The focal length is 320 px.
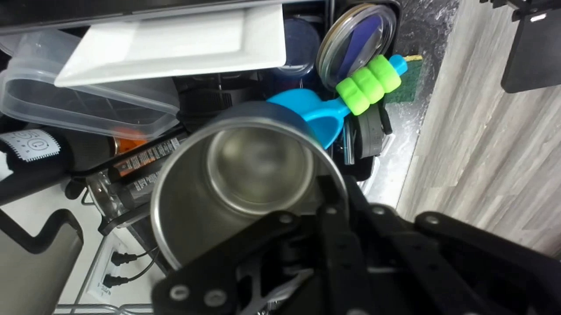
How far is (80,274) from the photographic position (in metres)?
0.53

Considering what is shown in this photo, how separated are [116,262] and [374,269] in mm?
645

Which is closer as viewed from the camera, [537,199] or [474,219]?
[537,199]

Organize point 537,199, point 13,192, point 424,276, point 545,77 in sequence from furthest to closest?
1. point 537,199
2. point 545,77
3. point 13,192
4. point 424,276

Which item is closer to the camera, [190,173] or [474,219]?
[190,173]

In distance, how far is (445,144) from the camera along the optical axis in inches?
72.18

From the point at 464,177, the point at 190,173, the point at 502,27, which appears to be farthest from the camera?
the point at 464,177

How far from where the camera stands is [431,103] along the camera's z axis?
5.326 feet

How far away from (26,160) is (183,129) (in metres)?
0.18

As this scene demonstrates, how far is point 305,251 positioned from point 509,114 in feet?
6.44

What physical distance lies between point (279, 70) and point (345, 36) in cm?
7.1

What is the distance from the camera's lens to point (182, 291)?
0.08 metres

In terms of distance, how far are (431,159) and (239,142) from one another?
1.95 meters

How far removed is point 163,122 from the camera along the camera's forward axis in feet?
1.50

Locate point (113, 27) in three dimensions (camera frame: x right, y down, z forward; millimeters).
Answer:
(-167, -132, 322)

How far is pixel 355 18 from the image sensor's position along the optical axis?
27.9 cm

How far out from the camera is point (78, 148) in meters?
0.42

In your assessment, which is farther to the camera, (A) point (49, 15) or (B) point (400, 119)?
(B) point (400, 119)

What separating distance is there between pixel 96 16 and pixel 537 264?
372mm

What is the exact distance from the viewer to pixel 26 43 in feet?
1.03

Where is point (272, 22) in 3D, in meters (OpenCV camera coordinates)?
(-0.007, -0.119, 0.281)

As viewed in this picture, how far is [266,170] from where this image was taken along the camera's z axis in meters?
0.23

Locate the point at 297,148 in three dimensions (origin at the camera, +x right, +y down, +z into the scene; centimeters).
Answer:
(1.2, -0.7, 22.2)
